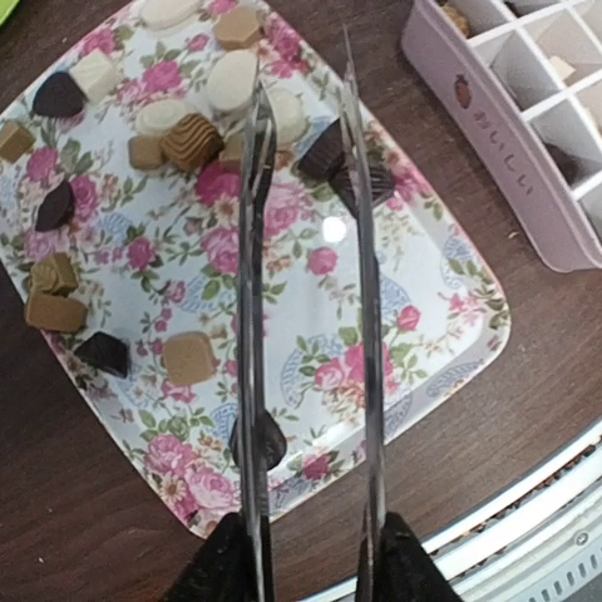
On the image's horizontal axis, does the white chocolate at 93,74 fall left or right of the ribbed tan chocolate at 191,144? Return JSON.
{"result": "left"}
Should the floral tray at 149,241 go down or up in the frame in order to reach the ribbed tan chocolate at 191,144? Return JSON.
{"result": "up"}
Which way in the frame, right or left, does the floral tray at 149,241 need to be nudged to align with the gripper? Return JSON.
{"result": "right"}
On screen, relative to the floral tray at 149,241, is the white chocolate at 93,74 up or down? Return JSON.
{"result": "up"}
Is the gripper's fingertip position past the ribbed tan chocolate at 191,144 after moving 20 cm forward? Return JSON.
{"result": true}
